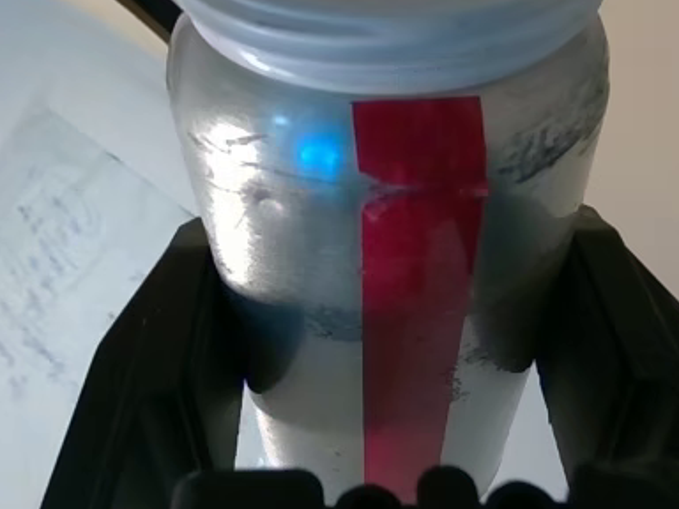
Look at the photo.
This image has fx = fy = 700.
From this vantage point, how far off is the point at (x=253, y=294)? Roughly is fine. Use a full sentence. Measured from the camera, the point at (x=253, y=294) is 9 centimeters away.
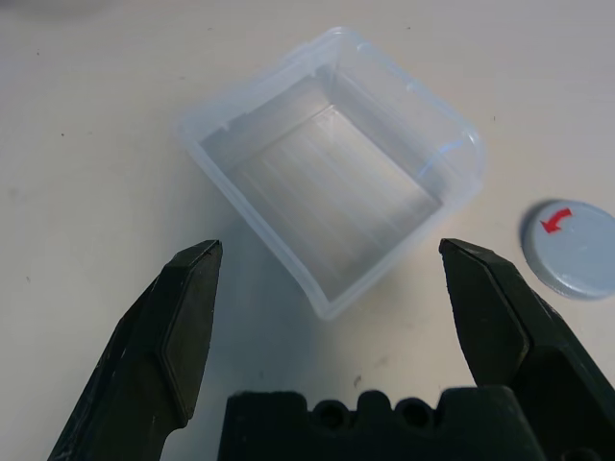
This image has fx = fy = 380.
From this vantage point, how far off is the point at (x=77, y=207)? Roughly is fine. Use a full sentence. Measured from the camera, the point at (x=77, y=207) is 21 centimeters away.
